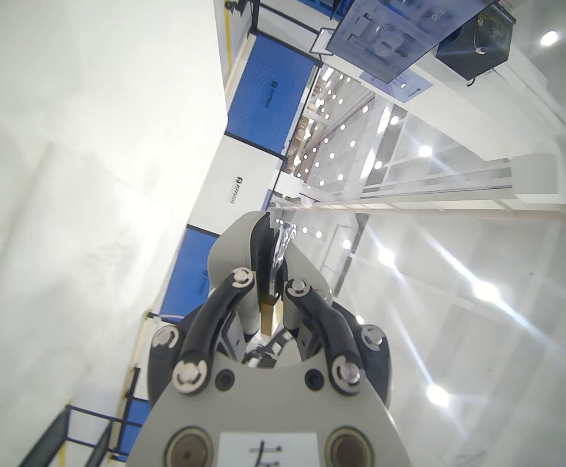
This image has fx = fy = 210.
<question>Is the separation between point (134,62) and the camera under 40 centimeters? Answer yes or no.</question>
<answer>yes</answer>
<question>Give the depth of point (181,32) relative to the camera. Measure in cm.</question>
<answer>about 21.4 centimeters</answer>
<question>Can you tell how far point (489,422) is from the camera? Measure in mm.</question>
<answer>about 3036 millimeters</answer>
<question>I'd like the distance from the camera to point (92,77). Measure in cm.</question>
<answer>about 13.6 centimeters</answer>
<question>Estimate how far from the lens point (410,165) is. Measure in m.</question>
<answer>about 5.077 meters</answer>
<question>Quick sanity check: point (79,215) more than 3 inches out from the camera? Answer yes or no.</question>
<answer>yes</answer>
